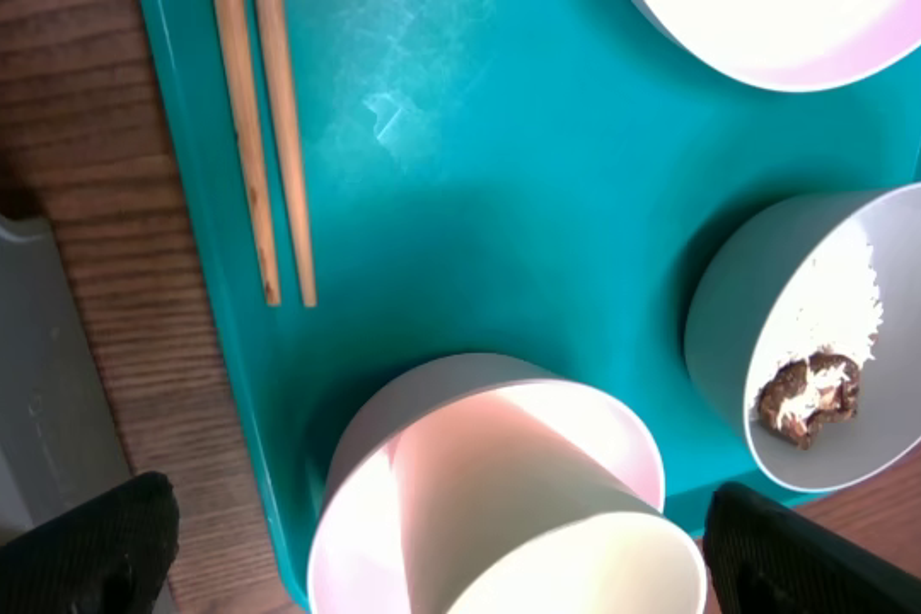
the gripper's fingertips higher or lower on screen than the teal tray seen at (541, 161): lower
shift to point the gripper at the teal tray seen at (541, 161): 3.4 cm right, 3.4 cm up
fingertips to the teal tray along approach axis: 11.9 cm
